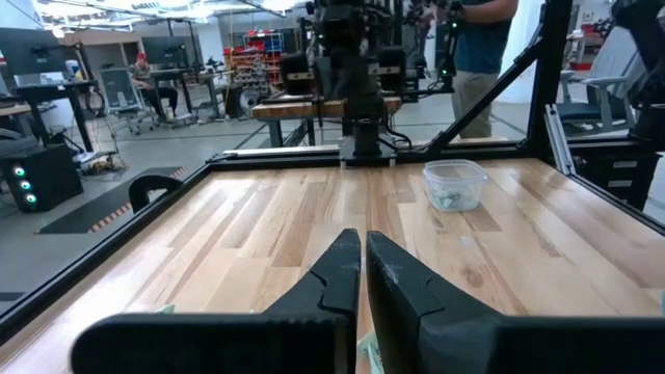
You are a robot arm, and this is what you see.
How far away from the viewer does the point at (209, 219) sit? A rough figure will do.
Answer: The range from the camera to the point at (209, 219) is 55 cm.
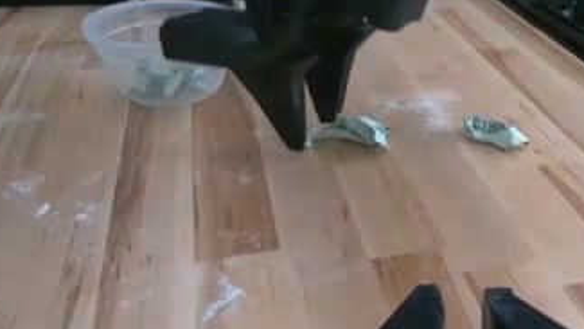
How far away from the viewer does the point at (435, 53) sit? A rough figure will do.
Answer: The range from the camera to the point at (435, 53) is 55 cm.
